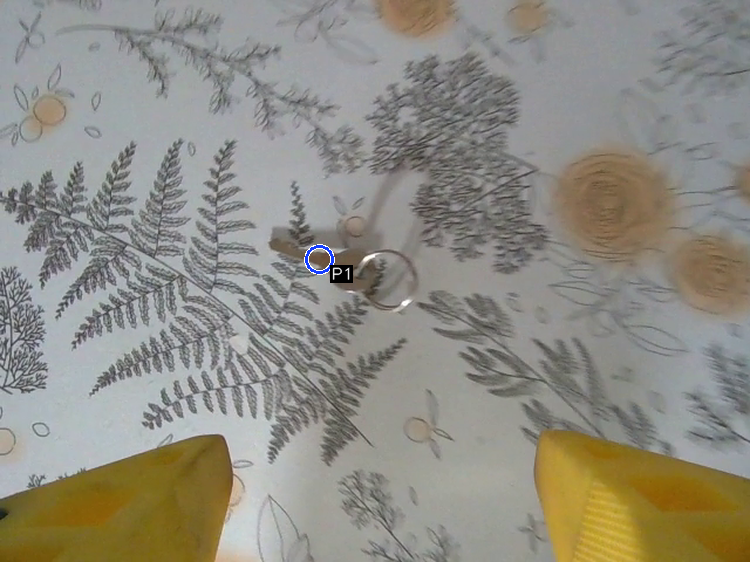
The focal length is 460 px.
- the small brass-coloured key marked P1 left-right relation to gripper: left
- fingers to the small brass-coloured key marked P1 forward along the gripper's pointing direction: 8.0cm
